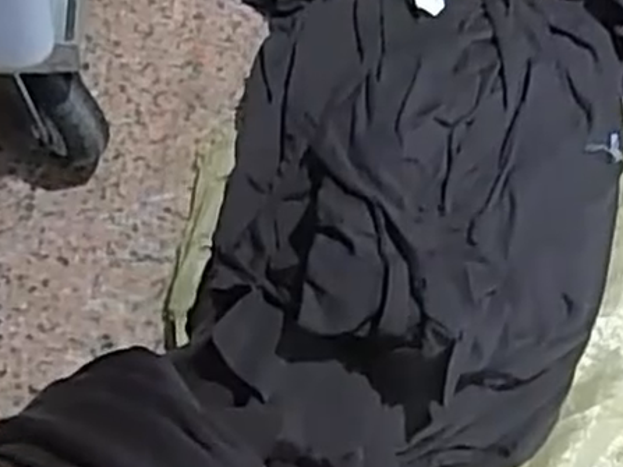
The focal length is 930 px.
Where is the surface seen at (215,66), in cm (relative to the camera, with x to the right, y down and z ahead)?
(-11.9, -20.8, 116.0)

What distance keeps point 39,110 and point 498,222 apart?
497 mm

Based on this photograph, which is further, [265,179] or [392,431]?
[265,179]

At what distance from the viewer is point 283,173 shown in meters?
0.996

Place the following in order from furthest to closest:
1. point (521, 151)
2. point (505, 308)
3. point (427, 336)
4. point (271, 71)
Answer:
point (271, 71) > point (521, 151) > point (505, 308) > point (427, 336)

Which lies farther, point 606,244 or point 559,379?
point 606,244

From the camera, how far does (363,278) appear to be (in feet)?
2.777

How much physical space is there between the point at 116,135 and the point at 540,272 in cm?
50.9

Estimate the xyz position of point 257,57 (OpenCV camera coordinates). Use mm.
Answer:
(-67, -218, 1159)

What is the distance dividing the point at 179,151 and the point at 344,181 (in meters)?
0.245

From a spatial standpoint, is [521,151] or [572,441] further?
[521,151]

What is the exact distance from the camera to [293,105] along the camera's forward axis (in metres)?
1.046

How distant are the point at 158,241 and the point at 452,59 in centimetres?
38.4

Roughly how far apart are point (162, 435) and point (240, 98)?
0.744 meters

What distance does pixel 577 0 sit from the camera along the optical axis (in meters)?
1.186

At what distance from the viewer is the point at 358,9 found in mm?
1149

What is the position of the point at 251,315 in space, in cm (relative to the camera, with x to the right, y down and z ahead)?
(-5.5, 7.6, 86.0)

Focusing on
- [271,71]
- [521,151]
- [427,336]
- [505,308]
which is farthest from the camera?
[271,71]

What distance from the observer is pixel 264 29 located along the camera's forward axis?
3.902ft

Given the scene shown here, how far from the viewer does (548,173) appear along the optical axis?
1.005 metres

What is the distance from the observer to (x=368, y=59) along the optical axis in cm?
105.5

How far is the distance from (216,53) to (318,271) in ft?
1.401

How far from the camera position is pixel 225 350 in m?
0.854
